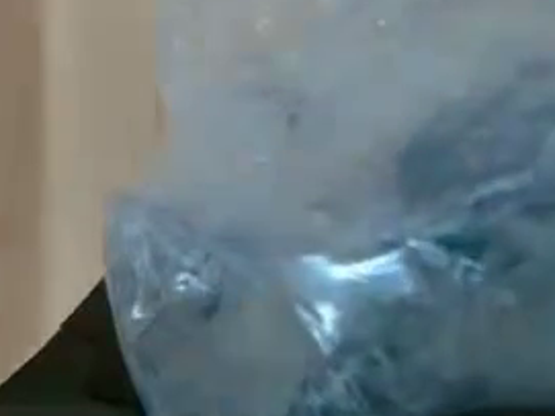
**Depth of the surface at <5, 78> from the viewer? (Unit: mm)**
194 mm or so.

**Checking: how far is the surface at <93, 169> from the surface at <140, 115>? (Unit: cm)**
I get 2.2 cm.

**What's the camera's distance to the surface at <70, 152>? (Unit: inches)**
It's roughly 7.8 in from the lens.

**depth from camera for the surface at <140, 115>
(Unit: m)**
About 0.202 m.

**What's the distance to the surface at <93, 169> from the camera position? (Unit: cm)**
20.1 cm from the camera.

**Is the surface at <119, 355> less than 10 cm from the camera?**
yep

